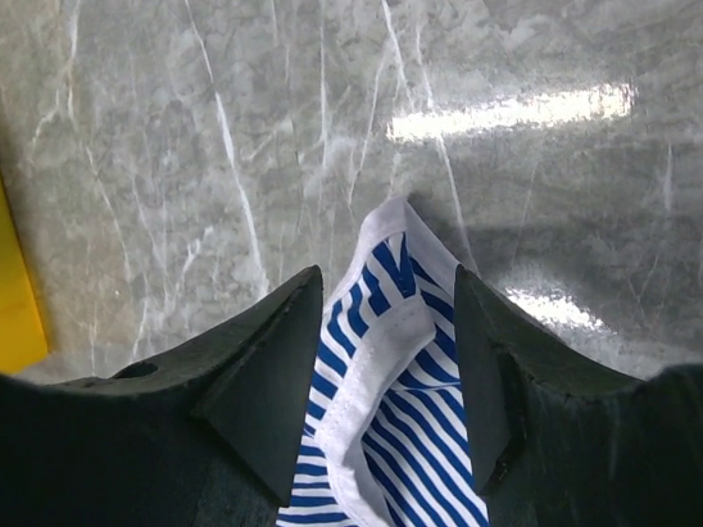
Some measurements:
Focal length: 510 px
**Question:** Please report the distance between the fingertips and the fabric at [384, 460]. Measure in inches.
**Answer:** 4.1 inches

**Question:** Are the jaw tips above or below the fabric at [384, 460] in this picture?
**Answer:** above

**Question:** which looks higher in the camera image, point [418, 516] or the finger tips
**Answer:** the finger tips

